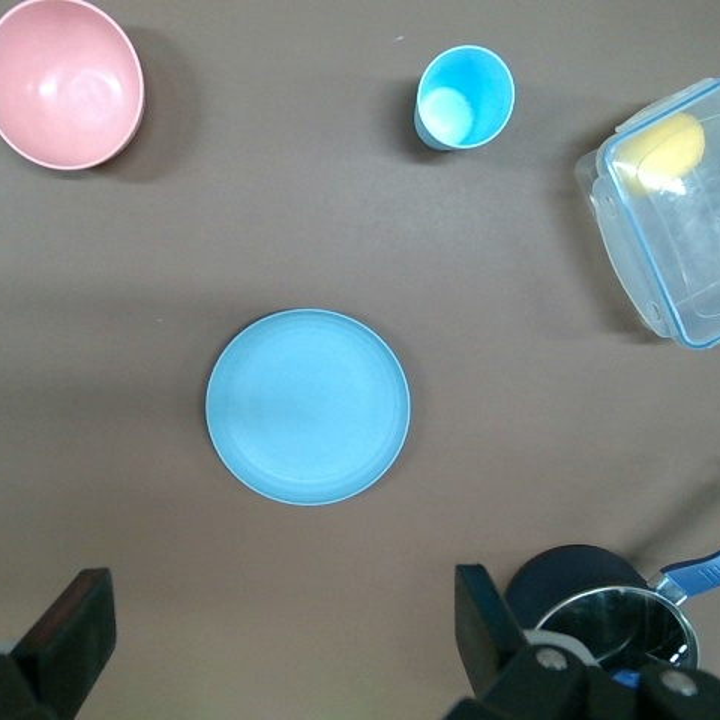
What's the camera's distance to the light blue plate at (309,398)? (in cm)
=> 58.9cm.
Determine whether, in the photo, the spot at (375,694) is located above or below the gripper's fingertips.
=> Below.
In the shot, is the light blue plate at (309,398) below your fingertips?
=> No.
